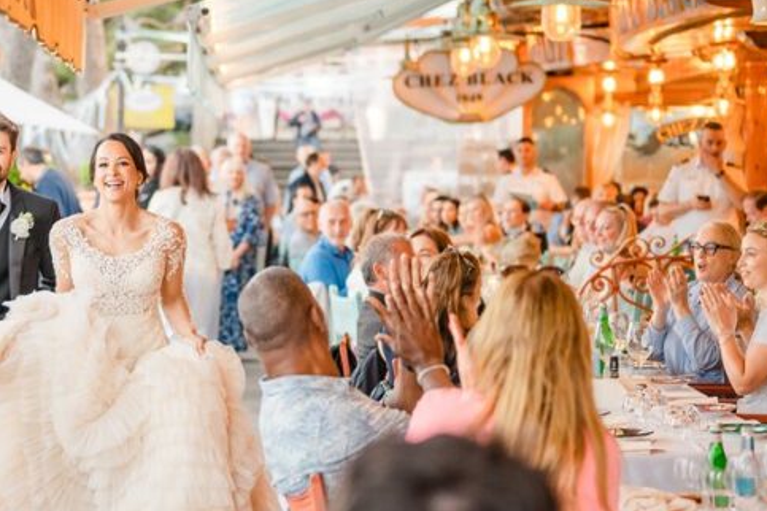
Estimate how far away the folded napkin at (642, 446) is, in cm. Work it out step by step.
Edge pixels: (619, 449), (666, 447)
Real span ~ 15.0 cm
Apparent span = sqrt((666 - 619)**2 + (449 - 447)**2) = 47 px
Focal length ~ 1820 px
Depth = focal length * real span / apparent span = 1820 * 15.0 / 47 = 580.9 cm
